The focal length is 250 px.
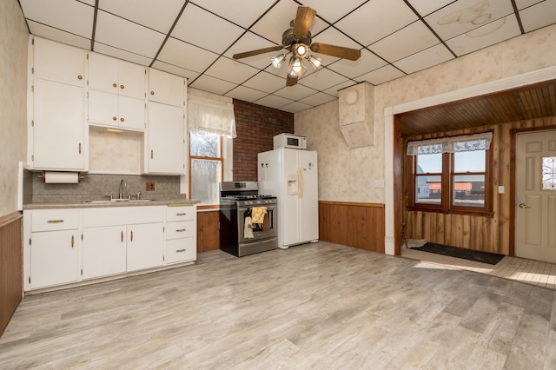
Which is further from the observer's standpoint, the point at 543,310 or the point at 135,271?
the point at 135,271

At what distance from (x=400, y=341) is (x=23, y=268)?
359 centimetres

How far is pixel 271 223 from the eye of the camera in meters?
4.60

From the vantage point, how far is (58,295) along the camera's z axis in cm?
266

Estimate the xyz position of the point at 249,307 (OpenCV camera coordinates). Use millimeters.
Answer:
(-268, 1165, 2396)

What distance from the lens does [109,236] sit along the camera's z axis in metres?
3.03

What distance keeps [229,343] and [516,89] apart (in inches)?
158

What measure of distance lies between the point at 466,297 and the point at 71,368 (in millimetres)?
3405

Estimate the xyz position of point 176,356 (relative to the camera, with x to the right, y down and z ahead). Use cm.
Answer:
(-68, 116, 171)

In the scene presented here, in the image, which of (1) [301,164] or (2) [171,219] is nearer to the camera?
(2) [171,219]

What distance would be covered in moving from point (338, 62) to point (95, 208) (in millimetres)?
3603

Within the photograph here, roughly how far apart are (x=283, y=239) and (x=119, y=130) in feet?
10.3

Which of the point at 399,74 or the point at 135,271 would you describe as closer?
the point at 135,271

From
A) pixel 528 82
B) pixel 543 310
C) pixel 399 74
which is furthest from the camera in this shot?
pixel 399 74

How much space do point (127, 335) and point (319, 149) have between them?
4459 millimetres

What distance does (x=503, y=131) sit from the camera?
4.63 m

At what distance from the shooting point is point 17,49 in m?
2.46

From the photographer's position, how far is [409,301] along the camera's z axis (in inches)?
98.4

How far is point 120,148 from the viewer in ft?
12.2

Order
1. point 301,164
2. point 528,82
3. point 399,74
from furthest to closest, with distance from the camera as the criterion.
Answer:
1. point 301,164
2. point 399,74
3. point 528,82

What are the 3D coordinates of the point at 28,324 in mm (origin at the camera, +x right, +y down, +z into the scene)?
(-2076, 1159, 2102)

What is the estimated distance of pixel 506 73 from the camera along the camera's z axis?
298 centimetres

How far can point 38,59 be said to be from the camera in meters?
2.89
